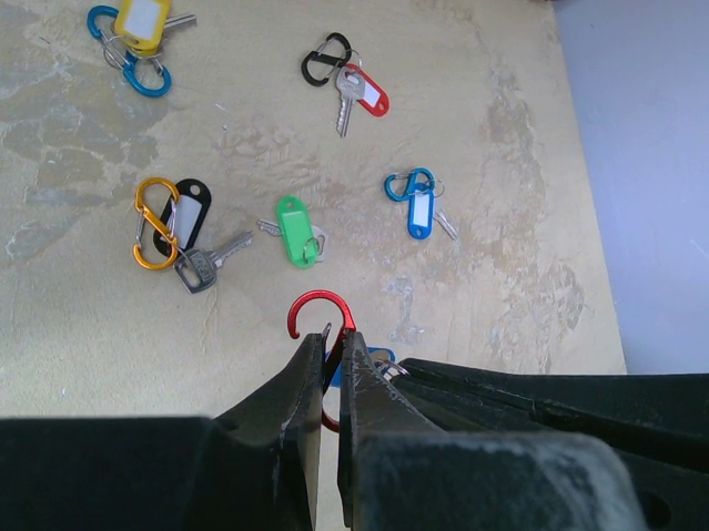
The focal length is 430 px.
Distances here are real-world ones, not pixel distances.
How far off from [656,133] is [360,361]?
546 millimetres

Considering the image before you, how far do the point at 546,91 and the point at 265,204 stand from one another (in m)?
0.387

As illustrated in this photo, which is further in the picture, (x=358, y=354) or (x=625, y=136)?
(x=625, y=136)

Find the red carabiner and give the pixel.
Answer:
(321, 296)

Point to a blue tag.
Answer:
(375,357)

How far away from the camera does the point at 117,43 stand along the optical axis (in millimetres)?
234

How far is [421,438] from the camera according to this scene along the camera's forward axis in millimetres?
33

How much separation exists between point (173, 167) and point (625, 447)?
247 mm

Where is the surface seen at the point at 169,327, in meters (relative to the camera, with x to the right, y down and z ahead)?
(-0.104, 0.035, 0.242)

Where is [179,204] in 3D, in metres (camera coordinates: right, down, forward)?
(-0.101, -0.035, 0.248)

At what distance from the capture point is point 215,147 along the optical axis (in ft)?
0.871

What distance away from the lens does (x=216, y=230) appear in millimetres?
262

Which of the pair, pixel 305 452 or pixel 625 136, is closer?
pixel 305 452

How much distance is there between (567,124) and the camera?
0.519 metres

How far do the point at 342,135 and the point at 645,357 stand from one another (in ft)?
1.690

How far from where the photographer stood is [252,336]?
270mm

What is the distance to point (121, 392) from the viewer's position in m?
0.226

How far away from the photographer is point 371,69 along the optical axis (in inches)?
13.45

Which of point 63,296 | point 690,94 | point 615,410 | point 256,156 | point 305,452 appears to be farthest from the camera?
point 690,94
